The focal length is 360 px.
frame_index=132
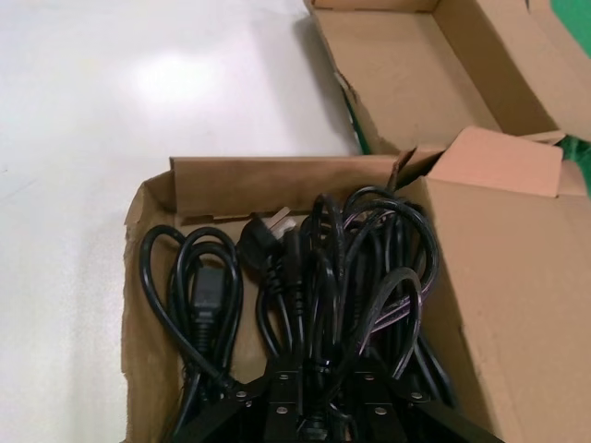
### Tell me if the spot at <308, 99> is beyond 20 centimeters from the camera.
Yes.

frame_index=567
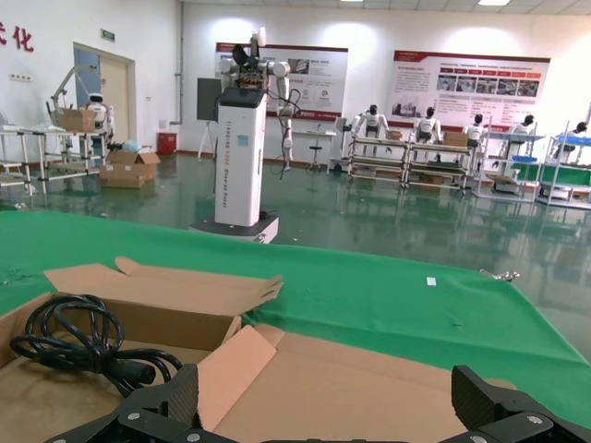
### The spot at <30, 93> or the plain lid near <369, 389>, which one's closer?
plain lid near <369, 389>

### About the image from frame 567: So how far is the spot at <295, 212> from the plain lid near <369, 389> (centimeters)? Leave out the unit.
373.6

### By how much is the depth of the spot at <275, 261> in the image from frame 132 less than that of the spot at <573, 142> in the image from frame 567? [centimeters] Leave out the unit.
472.5

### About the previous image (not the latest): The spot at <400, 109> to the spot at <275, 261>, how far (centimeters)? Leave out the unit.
22.9

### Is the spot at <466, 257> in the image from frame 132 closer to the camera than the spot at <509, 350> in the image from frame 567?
Yes.

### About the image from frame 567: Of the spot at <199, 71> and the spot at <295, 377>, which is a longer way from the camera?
spot at <199, 71>

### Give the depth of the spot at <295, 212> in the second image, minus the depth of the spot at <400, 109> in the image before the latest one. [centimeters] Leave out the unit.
373.0

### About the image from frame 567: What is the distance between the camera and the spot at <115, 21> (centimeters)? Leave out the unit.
559.9

